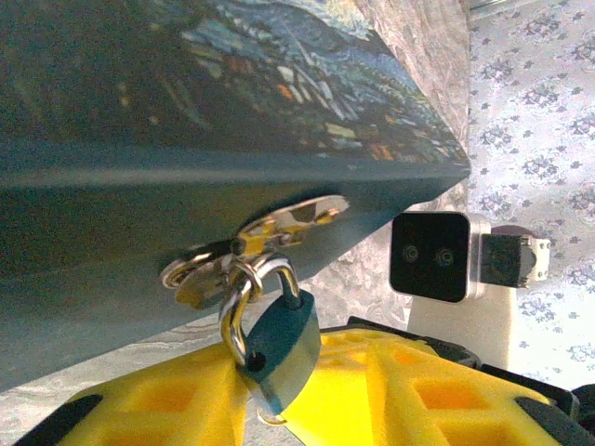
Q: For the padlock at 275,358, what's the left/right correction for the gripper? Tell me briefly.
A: Close to 0.007 m to the left.
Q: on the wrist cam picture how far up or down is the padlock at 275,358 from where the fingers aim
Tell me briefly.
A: Target offset 0.012 m up.
